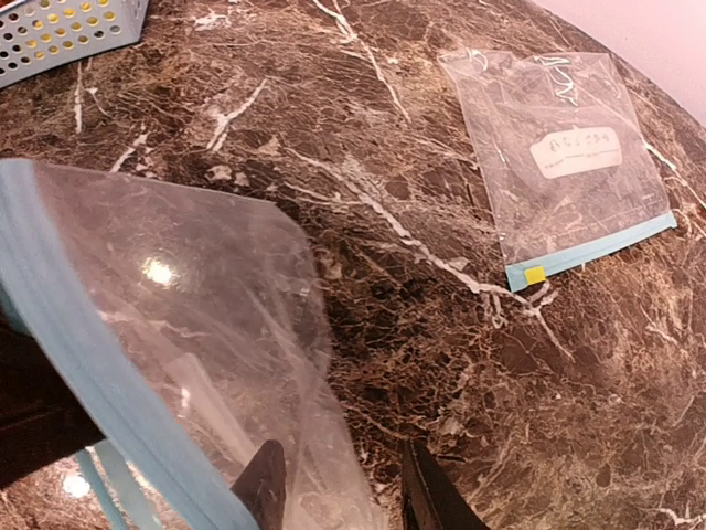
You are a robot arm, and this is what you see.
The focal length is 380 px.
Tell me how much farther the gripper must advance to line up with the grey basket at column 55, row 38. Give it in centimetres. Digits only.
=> 19.7
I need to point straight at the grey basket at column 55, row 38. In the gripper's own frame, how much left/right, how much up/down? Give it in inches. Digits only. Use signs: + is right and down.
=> (-9.0, -6.4)
